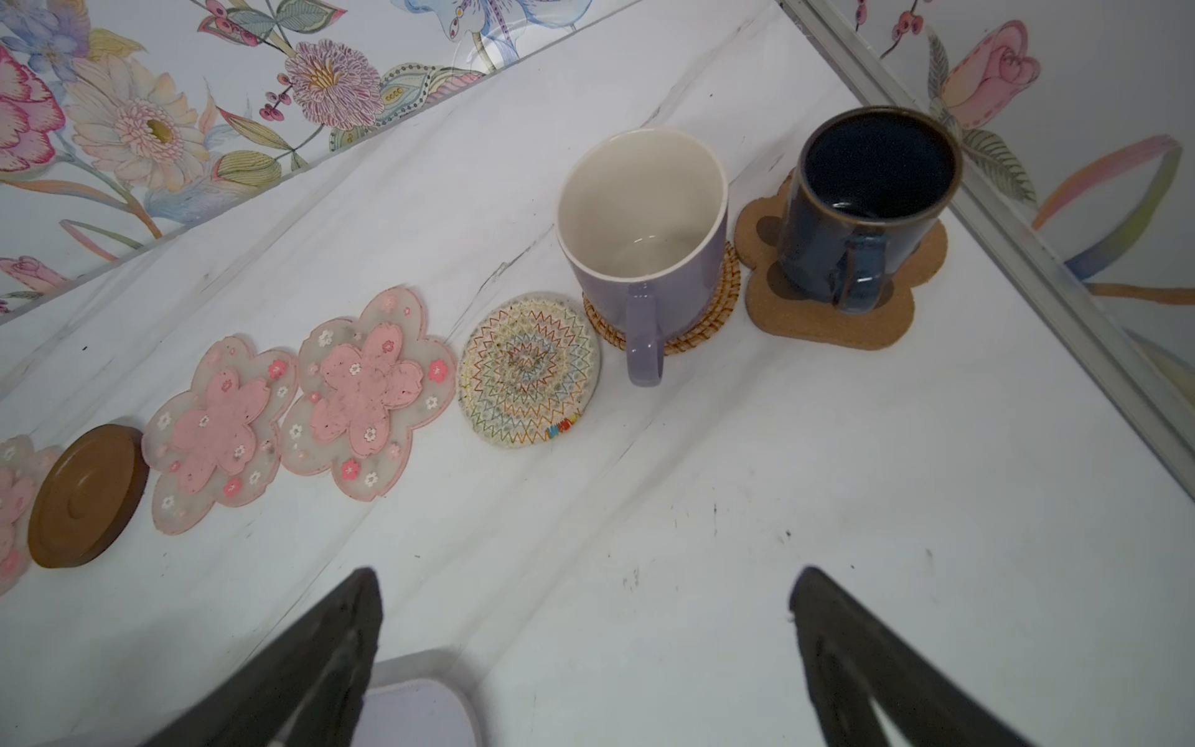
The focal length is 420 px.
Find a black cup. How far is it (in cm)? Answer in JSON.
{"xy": [877, 180], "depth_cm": 21.8}
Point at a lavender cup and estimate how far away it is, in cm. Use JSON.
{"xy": [661, 175], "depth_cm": 23.9}
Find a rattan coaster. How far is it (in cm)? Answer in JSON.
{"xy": [691, 340], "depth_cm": 26.9}
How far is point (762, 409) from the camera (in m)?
0.246
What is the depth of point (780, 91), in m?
0.322
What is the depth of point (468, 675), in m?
0.238
